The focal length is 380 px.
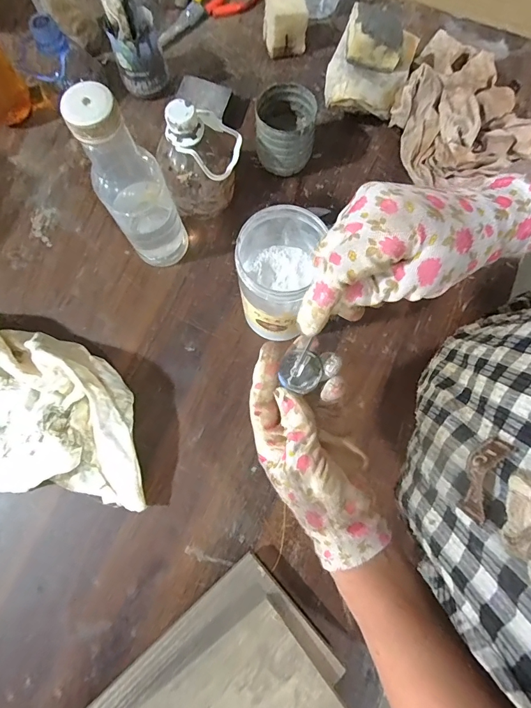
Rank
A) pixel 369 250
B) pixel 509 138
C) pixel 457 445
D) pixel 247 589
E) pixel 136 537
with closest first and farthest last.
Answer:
1. pixel 369 250
2. pixel 457 445
3. pixel 247 589
4. pixel 136 537
5. pixel 509 138

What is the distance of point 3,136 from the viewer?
500 millimetres

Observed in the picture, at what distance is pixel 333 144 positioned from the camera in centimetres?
50.7

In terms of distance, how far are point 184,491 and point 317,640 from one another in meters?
0.194

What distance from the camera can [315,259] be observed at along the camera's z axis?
0.231m

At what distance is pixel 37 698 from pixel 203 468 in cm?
26.7

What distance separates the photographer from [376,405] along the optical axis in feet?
1.433

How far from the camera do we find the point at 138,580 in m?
0.394

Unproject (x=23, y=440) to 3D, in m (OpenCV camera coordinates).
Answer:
(-0.245, 0.088, 0.387)

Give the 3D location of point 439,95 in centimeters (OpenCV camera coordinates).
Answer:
(21.0, -31.3, 46.0)

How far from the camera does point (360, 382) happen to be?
1.447ft

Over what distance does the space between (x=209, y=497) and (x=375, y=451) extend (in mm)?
189

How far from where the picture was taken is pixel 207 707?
0.343 meters

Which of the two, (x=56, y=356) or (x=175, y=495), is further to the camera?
(x=175, y=495)

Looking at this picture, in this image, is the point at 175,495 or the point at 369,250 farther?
the point at 175,495

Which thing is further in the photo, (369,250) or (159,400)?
(159,400)

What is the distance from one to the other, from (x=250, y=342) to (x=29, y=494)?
0.291 m

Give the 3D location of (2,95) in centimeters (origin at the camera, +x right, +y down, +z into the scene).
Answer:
(-32.7, -32.1, 47.2)

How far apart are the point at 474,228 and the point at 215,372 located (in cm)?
30.5

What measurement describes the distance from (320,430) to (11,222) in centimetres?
46.7

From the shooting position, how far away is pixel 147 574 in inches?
15.60

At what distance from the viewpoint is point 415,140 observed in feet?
1.566

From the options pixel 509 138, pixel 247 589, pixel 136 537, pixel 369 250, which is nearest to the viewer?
pixel 369 250
